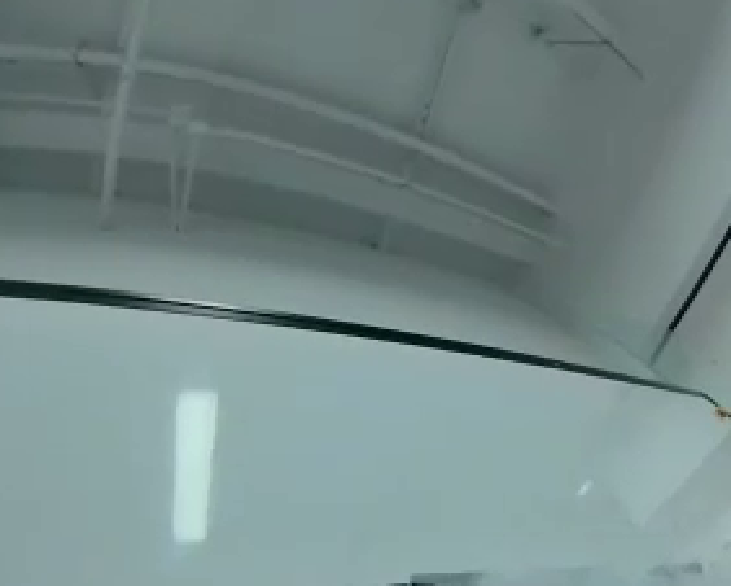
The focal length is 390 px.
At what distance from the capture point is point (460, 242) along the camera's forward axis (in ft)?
8.317

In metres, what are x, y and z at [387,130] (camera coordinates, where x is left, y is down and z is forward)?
(-0.097, -0.808, 1.968)

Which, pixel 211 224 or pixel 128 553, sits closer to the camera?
pixel 128 553

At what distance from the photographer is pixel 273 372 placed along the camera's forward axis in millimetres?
230

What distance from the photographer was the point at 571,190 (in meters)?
2.421

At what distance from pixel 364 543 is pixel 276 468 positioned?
52mm

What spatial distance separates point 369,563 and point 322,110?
77.96 inches

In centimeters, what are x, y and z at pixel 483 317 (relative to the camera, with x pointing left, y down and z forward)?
(-52.7, 9.8, 171.3)

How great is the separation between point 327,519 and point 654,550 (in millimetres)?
207

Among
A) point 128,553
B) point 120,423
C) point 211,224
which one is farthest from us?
point 211,224

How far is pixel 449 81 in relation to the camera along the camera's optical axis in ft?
7.232

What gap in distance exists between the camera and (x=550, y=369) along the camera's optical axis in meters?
0.403

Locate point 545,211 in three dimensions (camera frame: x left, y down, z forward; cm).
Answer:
(-118.6, -59.3, 252.2)

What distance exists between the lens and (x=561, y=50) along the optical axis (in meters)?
2.263

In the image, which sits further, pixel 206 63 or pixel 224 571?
pixel 206 63

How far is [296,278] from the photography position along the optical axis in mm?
1401

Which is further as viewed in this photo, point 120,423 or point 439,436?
point 439,436

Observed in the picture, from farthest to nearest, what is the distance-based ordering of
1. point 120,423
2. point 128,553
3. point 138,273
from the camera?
point 138,273 → point 120,423 → point 128,553

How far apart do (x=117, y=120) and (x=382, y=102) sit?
1.357m

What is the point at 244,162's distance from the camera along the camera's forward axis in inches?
71.39

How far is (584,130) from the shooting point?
95.03 inches

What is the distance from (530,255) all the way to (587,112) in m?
1.083

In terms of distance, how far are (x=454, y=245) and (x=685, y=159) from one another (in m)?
1.451
